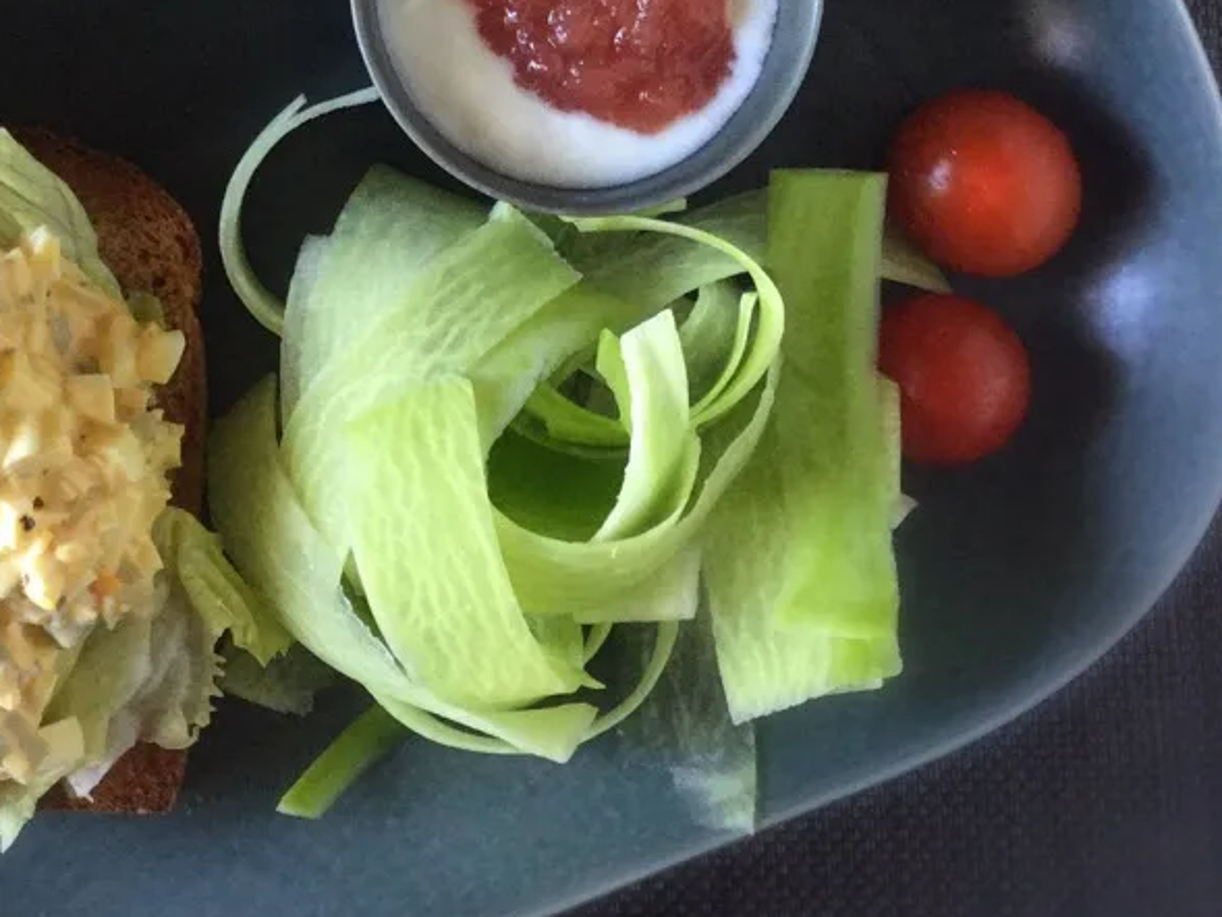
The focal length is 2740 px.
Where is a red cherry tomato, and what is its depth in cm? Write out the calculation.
Location: (984, 183)
Endpoints: (899, 131), (1067, 235)
Apparent size = √((1067 - 899)² + (235 - 131)²) = 198 px
Physical size ≈ 3.4 cm
Distance from the camera = focal length · physical size / apparent size = 2740 · 3.4 / 198 = 47.1 cm
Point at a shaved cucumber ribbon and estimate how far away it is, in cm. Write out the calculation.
Location: (241, 189)
Endpoints: (239, 301), (301, 98)
Apparent size = √((301 - 239)² + (301 - 98)²) = 212 px
Physical size ≈ 3.7 cm
Distance from the camera = focal length · physical size / apparent size = 2740 · 3.7 / 212 = 47.8 cm
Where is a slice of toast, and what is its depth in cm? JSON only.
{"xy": [137, 262], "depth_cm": 47.1}
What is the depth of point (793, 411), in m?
0.474
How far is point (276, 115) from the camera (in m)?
0.489
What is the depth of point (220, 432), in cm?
48.1
